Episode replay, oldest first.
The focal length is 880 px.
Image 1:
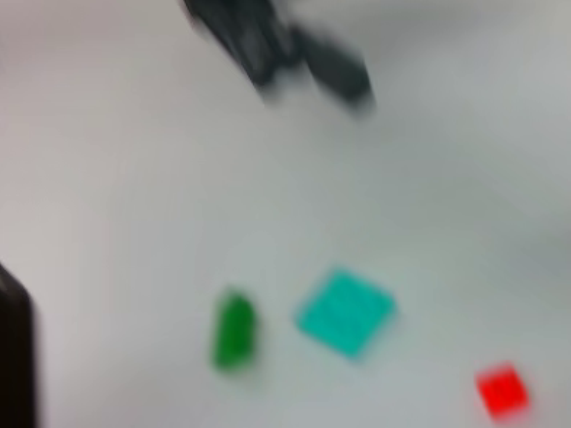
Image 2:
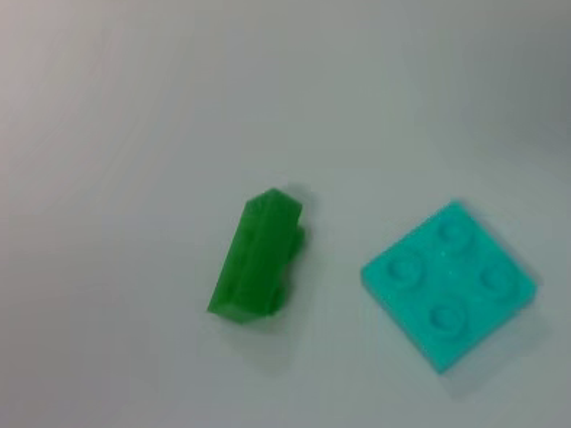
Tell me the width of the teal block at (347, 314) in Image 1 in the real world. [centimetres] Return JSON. {"answer_cm": 3.2}
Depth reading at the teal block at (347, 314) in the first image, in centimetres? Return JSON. {"answer_cm": 35.9}
